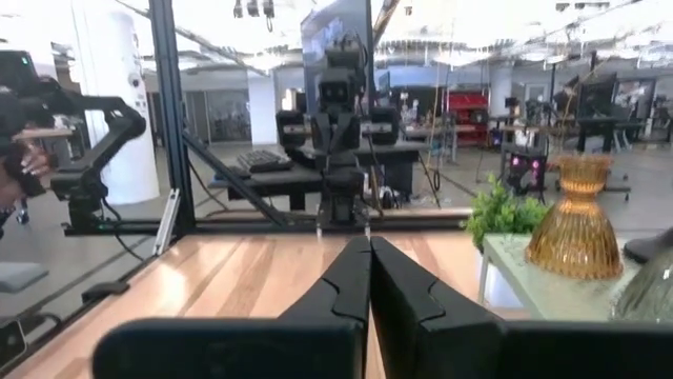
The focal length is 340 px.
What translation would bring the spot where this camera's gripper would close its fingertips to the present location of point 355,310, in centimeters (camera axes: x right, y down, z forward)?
(-0.7, 0.3, -4.7)

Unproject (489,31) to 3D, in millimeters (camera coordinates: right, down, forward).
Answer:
(2079, -2170, 4611)

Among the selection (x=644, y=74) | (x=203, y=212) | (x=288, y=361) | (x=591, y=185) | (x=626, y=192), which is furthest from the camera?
(x=644, y=74)

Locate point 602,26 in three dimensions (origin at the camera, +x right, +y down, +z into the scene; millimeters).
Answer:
(3489, -2154, 4453)

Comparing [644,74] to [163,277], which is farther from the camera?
[644,74]

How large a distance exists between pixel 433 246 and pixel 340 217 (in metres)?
0.212

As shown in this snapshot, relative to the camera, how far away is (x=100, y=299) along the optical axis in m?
0.508

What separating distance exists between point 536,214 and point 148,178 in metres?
4.023

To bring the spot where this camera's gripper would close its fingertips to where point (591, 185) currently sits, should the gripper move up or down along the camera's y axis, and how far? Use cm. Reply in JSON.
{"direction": "up", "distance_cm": 2.3}

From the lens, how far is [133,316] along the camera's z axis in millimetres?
462

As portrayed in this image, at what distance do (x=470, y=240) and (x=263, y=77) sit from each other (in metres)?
4.253

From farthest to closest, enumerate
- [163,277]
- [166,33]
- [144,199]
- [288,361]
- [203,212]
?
[144,199] → [203,212] → [166,33] → [163,277] → [288,361]

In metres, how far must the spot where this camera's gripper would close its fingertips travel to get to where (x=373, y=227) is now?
0.669

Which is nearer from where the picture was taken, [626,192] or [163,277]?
[163,277]

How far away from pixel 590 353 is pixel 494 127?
5.384 meters

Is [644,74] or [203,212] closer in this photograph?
[203,212]

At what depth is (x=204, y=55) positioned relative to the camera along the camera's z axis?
4382 mm

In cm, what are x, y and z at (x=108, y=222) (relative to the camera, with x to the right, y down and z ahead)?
(-53.8, 7.5, 80.2)

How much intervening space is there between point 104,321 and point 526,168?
4.021 metres

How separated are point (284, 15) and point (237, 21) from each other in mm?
603

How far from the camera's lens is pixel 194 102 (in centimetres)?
450.3

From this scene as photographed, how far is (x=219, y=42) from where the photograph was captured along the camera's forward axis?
4.354m

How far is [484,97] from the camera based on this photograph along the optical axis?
4788mm

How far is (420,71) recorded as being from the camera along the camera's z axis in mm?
4726

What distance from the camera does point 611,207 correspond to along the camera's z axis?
3.533 m

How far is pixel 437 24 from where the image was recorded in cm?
460.5

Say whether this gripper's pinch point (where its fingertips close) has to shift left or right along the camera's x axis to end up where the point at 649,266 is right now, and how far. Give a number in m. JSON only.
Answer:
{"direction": "right", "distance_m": 0.182}
